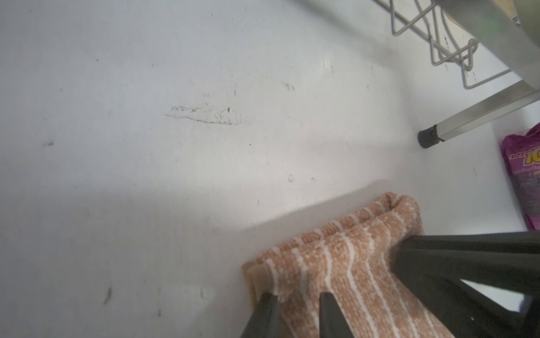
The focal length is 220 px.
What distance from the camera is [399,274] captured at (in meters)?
0.129

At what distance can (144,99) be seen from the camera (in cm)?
10.5

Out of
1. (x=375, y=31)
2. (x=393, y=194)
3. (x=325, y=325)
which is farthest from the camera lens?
(x=375, y=31)

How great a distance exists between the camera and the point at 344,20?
0.187 m

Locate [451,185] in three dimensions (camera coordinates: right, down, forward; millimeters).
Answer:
(178, 15, 208)

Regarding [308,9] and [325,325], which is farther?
[308,9]

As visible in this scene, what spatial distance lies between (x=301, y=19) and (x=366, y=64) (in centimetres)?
6.8

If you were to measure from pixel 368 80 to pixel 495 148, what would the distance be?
0.774 feet

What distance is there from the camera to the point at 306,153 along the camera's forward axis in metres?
0.138

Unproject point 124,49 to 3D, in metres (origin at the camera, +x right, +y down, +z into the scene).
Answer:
(-0.070, -0.053, 0.105)

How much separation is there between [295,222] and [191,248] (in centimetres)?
5.7

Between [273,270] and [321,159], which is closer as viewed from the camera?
[273,270]

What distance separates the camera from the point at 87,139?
92 millimetres

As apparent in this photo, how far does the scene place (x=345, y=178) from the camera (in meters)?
0.148

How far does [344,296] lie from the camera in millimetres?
112

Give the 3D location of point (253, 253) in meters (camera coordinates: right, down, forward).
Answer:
(-0.008, 0.041, 0.111)

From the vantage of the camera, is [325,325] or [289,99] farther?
[289,99]

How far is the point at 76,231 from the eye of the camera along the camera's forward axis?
8.4cm

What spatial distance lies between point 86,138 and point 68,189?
0.020 m

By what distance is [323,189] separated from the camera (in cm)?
13.8

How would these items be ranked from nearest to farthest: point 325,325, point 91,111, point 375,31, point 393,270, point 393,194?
1. point 325,325
2. point 91,111
3. point 393,270
4. point 393,194
5. point 375,31

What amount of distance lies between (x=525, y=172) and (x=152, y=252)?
39.7 cm

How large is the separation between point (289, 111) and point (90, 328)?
0.133m
